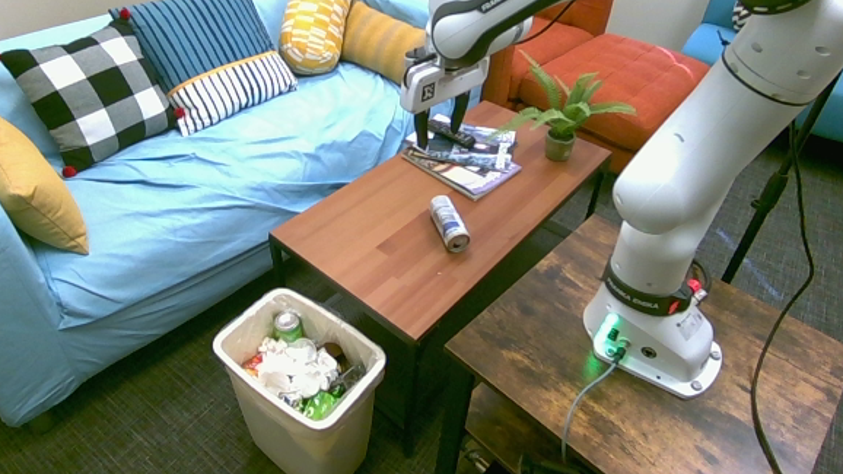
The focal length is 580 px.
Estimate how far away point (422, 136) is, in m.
1.08
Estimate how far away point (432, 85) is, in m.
1.01
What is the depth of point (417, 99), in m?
0.99
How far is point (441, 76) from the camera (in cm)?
100.7
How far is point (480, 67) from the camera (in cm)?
107.4
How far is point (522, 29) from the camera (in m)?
0.90
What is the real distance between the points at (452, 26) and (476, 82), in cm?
27.3
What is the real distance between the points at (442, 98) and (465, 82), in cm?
6.2
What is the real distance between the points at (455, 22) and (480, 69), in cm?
26.6
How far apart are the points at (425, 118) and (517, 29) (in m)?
0.24
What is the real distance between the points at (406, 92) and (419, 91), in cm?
2.3
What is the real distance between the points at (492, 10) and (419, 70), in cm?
21.8
